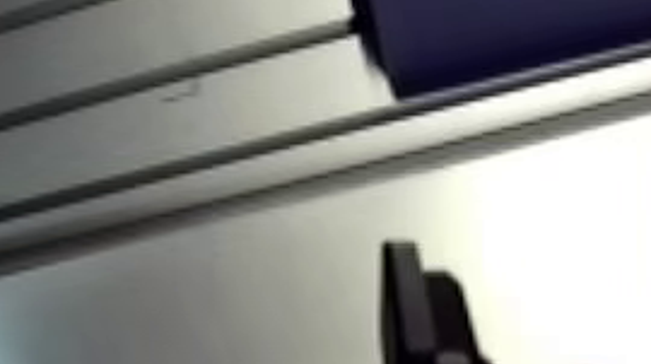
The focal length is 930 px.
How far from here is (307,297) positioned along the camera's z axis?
501 mm

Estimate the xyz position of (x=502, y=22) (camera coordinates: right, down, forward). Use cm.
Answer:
(8.8, -7.8, 44.8)

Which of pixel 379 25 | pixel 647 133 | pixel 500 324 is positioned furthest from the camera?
pixel 500 324

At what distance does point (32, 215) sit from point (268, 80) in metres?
0.150

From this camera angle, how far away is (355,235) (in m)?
0.488

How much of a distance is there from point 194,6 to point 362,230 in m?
0.146

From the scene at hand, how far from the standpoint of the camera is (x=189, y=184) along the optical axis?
0.483 metres

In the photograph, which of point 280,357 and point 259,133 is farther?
point 280,357

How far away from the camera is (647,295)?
51.5 cm

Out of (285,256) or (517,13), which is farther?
(285,256)

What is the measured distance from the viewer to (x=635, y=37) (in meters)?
0.448

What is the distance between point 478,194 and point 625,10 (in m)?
0.123

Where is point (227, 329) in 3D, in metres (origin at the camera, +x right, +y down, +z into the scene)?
(-0.054, 0.082, 0.508)

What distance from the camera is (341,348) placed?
518 millimetres

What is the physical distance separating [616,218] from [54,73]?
1.012ft

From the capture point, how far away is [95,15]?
0.441 meters

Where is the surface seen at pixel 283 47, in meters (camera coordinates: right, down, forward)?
(-0.021, -0.067, 0.458)

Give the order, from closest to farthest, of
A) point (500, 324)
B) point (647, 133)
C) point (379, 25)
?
1. point (379, 25)
2. point (647, 133)
3. point (500, 324)

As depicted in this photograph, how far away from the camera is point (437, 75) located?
445 mm

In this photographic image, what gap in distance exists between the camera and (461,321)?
5.62 inches

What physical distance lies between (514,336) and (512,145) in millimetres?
119

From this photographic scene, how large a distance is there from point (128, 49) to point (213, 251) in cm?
11.5
